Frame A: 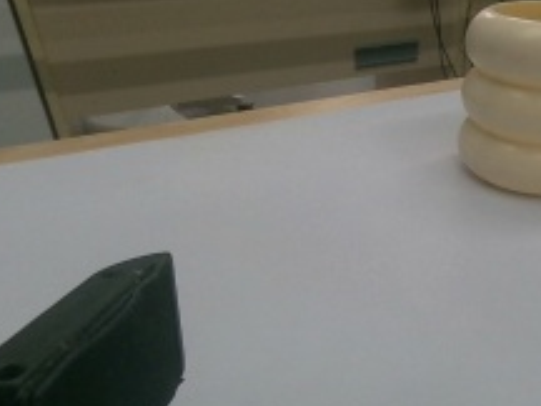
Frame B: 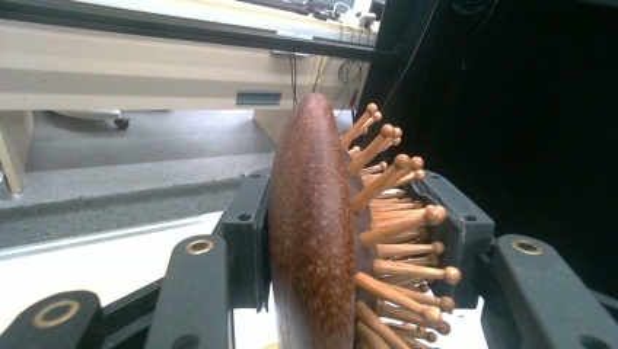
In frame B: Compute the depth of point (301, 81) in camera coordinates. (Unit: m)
The depth is 1.47 m.
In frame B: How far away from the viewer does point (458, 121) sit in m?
Close to 1.33 m.
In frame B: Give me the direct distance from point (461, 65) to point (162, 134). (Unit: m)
The distance is about 1.49 m.
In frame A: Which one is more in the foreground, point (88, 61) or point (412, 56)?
It looks like point (88, 61) is nearer.
